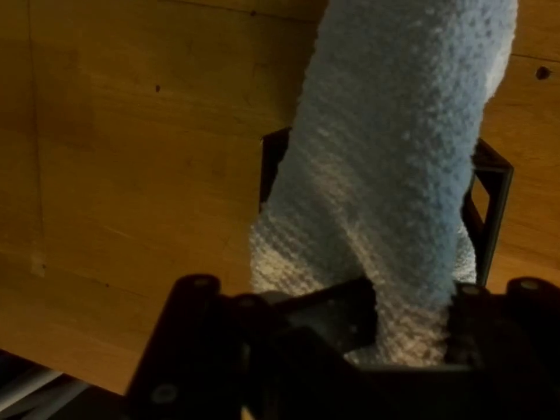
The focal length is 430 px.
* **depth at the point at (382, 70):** 127 millimeters
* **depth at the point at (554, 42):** 302 millimeters
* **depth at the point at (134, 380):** 90 millimeters
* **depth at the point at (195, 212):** 436 millimeters
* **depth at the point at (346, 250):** 138 millimeters
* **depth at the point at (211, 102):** 396 millimeters
